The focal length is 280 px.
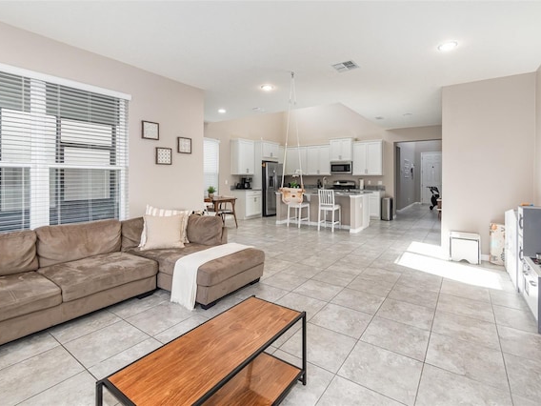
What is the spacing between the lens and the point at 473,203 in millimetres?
4196

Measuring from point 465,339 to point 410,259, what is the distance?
87.6 inches

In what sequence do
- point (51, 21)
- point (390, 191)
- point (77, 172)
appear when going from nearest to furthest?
1. point (51, 21)
2. point (77, 172)
3. point (390, 191)

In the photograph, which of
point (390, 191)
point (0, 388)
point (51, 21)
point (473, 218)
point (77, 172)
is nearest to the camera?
point (0, 388)

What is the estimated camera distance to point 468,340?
2129mm

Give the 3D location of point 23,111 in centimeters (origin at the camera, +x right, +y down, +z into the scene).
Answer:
(-249, -93, 287)

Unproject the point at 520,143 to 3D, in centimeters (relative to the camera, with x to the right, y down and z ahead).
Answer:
(349, -83, 385)

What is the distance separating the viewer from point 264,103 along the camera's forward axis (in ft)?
18.0

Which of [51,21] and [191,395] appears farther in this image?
[51,21]

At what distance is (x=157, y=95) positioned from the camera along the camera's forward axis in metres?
3.99

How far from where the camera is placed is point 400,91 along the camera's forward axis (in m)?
4.78

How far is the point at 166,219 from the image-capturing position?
3.46 m

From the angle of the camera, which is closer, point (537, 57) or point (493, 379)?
point (493, 379)

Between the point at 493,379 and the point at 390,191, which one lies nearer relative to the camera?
the point at 493,379

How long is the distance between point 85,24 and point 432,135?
8.17 metres

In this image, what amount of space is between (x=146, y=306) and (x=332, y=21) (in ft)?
10.8

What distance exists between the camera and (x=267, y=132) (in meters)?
9.79

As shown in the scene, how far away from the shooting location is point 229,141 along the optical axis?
331 inches

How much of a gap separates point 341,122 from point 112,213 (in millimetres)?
7559

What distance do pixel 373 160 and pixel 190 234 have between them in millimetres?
6464

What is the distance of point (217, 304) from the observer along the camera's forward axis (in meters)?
2.80

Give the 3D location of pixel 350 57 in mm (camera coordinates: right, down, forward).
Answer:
(989, -1779, 3417)

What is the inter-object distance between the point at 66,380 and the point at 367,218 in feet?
22.0
